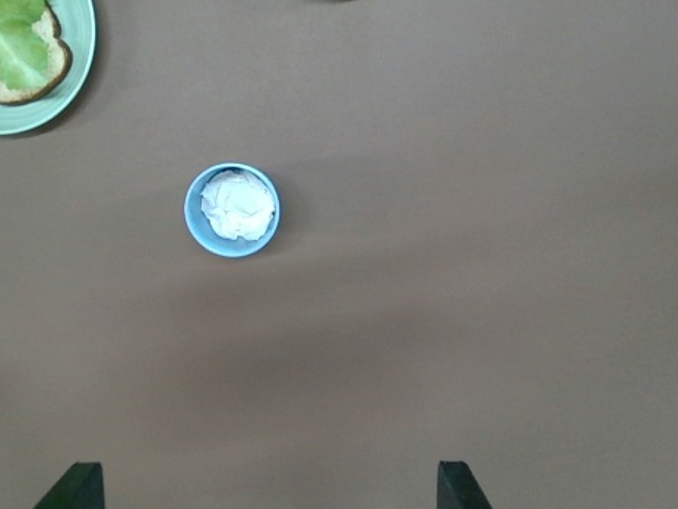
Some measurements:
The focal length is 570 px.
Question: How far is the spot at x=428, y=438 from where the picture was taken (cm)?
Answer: 63.7 centimetres

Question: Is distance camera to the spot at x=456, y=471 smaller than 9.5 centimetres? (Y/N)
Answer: N

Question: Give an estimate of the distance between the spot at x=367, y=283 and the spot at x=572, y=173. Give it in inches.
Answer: 9.3 inches

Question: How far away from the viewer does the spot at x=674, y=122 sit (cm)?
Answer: 58.3 centimetres

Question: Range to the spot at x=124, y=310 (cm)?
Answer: 58.5 centimetres

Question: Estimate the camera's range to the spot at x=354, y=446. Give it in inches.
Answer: 24.9 inches

